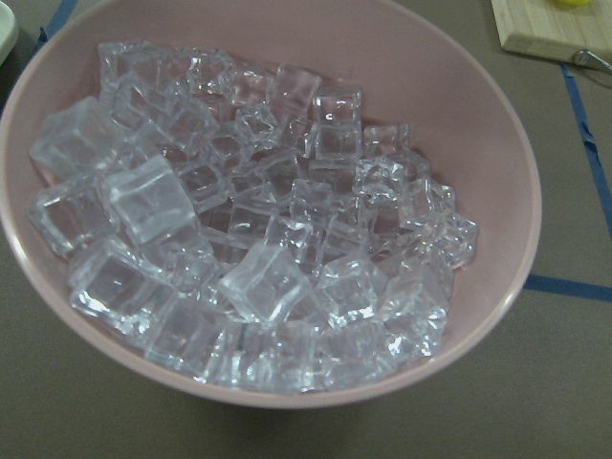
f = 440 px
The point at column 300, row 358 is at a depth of 141 mm.
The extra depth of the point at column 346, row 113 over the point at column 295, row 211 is 37 mm.
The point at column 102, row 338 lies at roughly 122 mm from the camera.
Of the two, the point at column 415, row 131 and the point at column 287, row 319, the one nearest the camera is the point at column 287, row 319.
